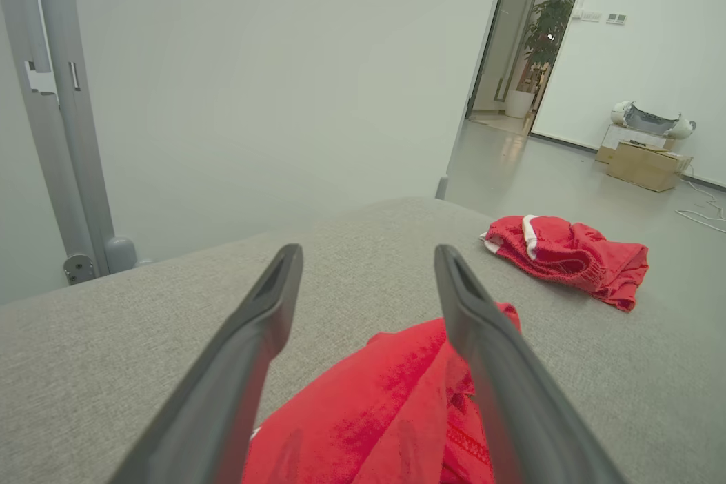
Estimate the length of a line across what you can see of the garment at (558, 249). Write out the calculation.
Actual size ~ 18.1 cm
Edges: (492, 223), (641, 281)
Size in the image = sqrt((641 - 492)**2 + (281 - 223)**2) = 160 px
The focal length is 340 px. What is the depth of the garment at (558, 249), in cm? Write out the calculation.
Depth = focal length * actual size / size in the image = 340 * 18.1 / 160 = 38.5 cm
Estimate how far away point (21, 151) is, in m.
0.40
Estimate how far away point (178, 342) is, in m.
0.22
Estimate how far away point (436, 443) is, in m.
0.14
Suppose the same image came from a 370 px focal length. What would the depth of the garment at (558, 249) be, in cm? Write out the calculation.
Depth = focal length * actual size / size in the image = 370 * 18.1 / 160 = 41.9 cm
